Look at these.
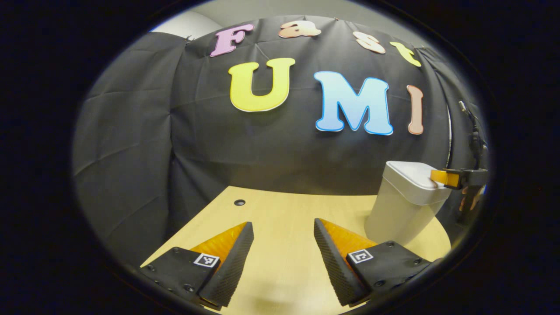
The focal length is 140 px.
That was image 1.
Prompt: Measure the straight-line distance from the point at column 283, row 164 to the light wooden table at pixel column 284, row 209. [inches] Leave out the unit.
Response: 10.1

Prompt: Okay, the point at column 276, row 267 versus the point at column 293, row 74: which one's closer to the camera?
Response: point at column 276, row 267

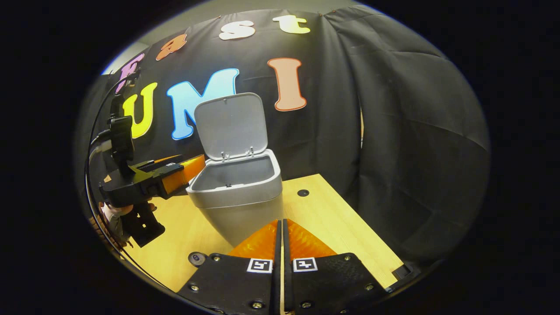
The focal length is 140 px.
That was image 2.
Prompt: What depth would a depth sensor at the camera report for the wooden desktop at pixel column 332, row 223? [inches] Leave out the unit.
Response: 15.3

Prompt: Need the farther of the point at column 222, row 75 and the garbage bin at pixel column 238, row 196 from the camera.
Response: point at column 222, row 75

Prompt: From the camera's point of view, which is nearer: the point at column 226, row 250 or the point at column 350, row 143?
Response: point at column 226, row 250

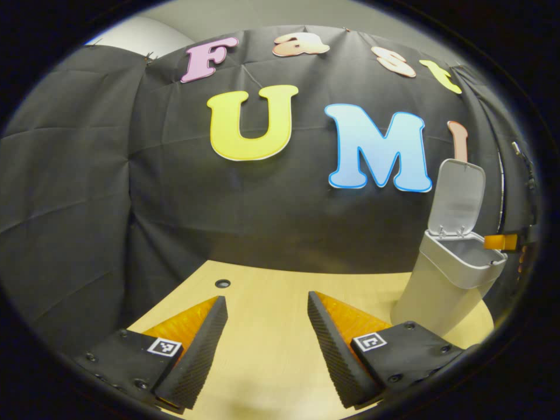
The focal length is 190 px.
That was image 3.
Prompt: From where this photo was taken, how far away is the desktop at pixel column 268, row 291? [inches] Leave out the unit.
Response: 23.7

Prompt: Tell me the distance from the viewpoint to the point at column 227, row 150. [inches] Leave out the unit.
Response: 24.9

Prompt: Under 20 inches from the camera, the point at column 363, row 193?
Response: no

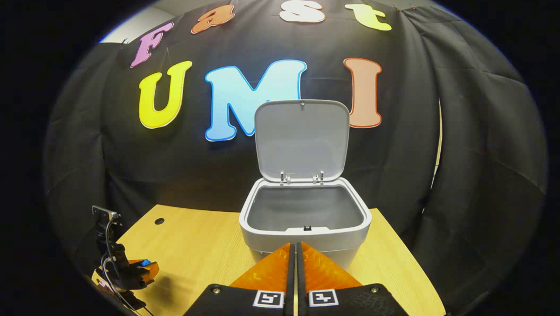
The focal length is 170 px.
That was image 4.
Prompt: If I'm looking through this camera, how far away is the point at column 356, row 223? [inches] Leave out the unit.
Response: 9.7

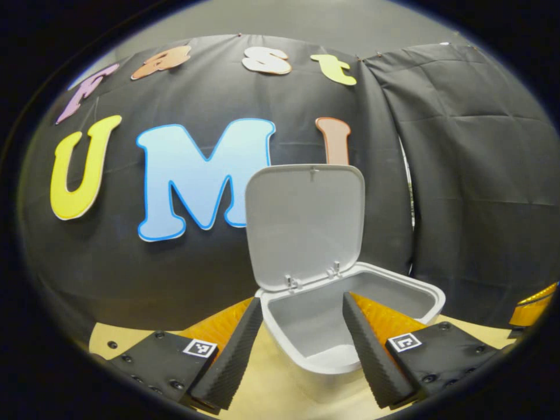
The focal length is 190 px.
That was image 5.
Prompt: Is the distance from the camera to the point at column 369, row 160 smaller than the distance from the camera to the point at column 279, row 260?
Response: no

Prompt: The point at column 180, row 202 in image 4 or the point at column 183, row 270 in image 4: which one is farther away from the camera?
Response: point at column 180, row 202 in image 4

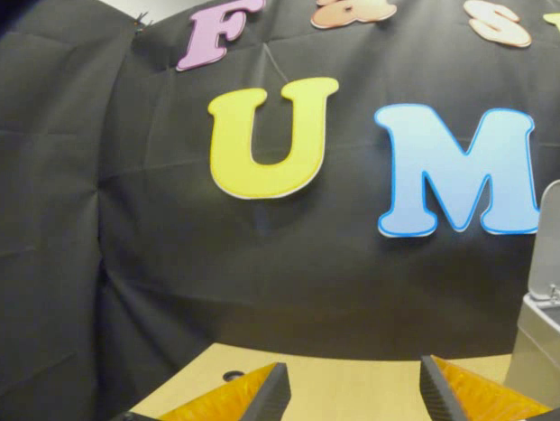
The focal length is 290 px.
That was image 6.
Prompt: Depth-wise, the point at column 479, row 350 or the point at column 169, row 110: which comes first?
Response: point at column 479, row 350

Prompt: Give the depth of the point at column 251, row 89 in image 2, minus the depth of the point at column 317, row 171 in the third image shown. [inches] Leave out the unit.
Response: -5.0

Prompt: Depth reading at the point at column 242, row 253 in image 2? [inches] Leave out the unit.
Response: 2.9

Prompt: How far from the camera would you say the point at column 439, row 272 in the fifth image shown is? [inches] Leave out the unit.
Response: 20.9

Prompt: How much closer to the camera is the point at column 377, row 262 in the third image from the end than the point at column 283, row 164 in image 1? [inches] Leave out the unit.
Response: 15.2

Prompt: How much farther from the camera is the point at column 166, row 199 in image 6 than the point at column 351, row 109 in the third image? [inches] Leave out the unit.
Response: 10.1

